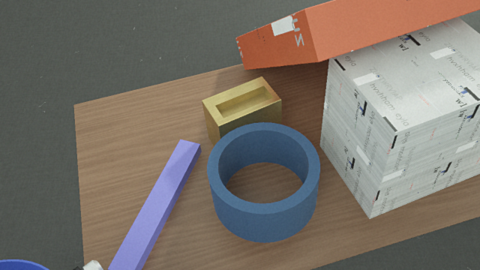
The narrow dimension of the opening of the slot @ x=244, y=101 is 1.9 centimetres.
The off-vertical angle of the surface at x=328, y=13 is 40 deg.
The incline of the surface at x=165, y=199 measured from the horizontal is 0 deg.
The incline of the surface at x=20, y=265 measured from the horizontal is 89 deg.
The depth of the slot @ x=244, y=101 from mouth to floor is 0.9 centimetres.
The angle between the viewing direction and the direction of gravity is 40 deg.
